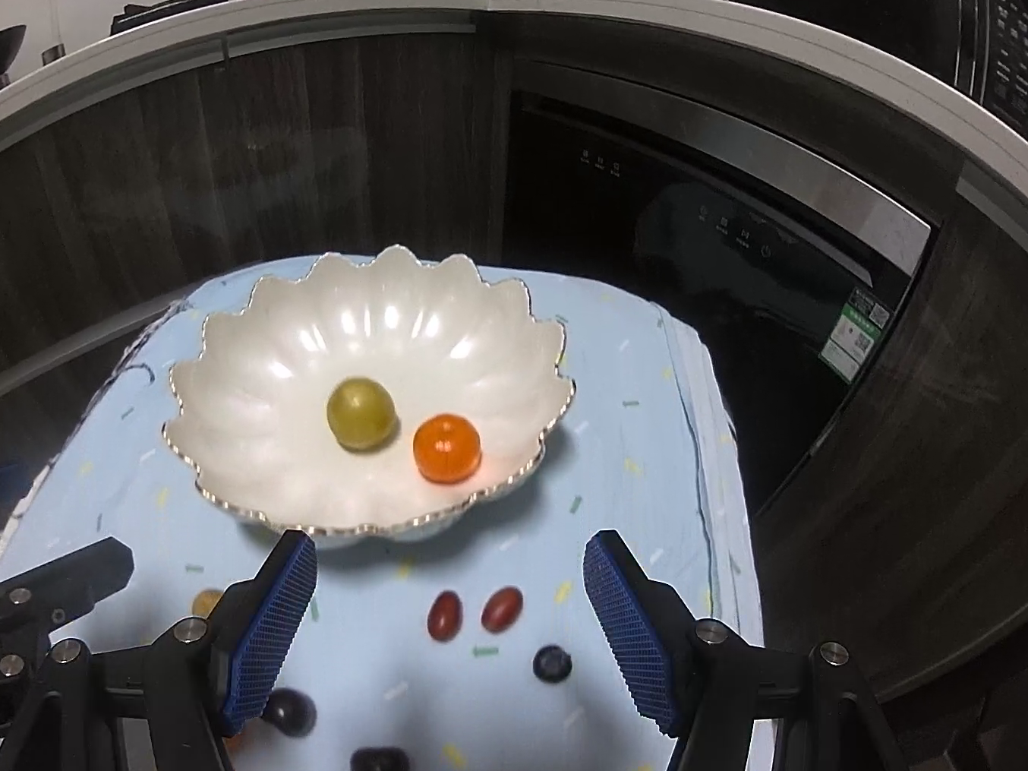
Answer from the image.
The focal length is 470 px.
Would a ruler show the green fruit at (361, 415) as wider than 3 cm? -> yes
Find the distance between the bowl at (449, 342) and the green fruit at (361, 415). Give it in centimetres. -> 12.0 cm
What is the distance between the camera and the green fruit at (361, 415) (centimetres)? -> 30.8 cm
